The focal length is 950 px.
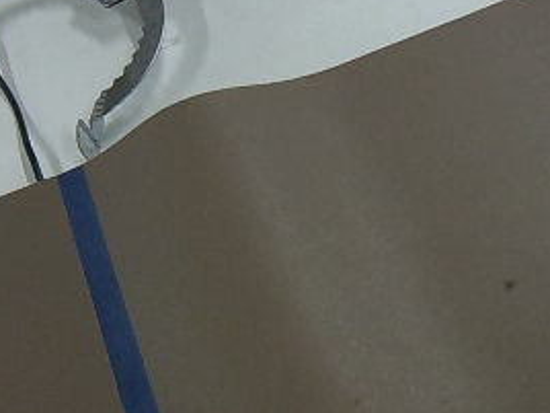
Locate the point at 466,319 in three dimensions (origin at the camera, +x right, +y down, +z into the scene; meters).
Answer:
(0.059, 0.035, 0.291)

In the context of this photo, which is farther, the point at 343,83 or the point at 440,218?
the point at 343,83

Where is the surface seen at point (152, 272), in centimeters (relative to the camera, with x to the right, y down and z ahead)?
(-4.0, 2.2, 32.7)

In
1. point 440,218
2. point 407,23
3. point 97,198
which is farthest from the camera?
point 407,23

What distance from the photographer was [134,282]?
327 millimetres

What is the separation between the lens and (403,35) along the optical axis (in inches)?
20.44

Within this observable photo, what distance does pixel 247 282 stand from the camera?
317 millimetres

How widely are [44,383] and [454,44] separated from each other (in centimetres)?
18.9

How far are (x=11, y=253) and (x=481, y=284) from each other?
0.534ft

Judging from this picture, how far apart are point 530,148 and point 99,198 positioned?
0.15m

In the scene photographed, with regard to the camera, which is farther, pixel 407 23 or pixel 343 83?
pixel 407 23

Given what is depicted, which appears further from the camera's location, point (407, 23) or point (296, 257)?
point (407, 23)

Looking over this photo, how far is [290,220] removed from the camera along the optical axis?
12.90 inches

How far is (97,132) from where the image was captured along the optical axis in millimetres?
512

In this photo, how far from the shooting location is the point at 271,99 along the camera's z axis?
0.36 m

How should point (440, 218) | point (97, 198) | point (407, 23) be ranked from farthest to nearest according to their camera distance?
1. point (407, 23)
2. point (97, 198)
3. point (440, 218)

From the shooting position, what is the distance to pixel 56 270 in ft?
1.10

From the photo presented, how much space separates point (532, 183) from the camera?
316mm

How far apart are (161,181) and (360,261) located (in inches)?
3.18

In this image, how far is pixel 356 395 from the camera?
0.28 meters

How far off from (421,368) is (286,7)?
313 mm

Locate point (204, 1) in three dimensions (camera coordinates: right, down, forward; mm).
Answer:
(-39, -117, 566)

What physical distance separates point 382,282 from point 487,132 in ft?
0.23
